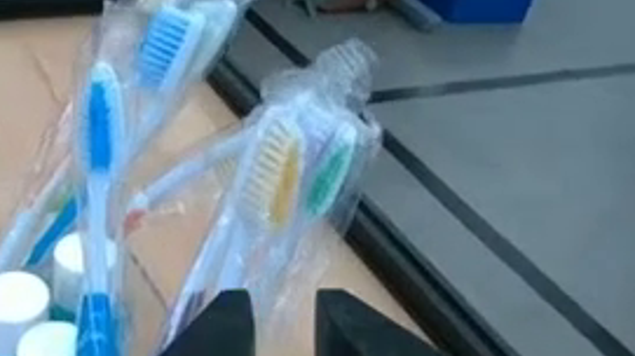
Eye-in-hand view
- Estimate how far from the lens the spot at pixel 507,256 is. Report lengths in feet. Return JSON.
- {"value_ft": 6.2}
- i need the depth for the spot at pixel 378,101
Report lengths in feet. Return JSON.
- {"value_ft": 8.0}
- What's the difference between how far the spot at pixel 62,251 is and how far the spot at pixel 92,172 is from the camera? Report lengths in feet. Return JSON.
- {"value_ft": 0.2}
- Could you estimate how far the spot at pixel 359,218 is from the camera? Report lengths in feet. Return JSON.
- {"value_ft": 1.5}
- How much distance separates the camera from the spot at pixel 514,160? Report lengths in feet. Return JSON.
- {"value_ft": 7.6}
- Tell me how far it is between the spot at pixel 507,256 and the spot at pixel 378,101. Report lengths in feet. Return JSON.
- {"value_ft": 2.4}
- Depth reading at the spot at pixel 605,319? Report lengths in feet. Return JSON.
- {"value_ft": 5.9}
